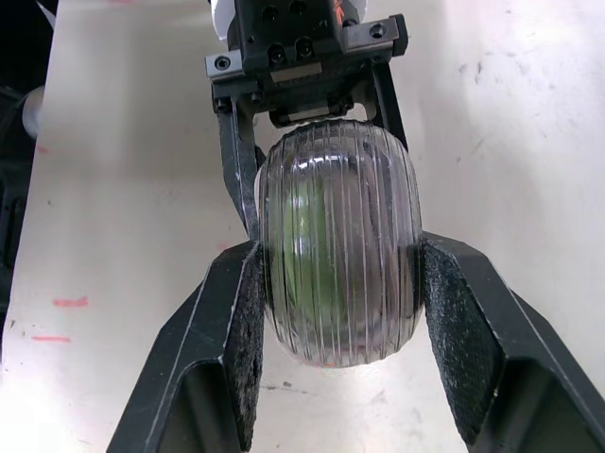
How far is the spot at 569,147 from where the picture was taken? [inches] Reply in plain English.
From the viewpoint of this photo, the spot at 569,147 is 8.0 inches away.
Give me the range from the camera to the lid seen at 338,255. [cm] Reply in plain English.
Looking through the camera, the lid seen at 338,255 is about 8.6 centimeters away.
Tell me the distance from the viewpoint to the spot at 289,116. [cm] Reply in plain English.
The depth of the spot at 289,116 is 16.1 centimeters.
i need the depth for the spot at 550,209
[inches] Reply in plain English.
The camera sees the spot at 550,209 at a depth of 7.7 inches.
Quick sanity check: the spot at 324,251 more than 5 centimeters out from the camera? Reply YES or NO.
YES
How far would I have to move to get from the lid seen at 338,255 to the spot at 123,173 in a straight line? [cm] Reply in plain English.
The real-world distance between the lid seen at 338,255 and the spot at 123,173 is approximately 17.5 centimeters.
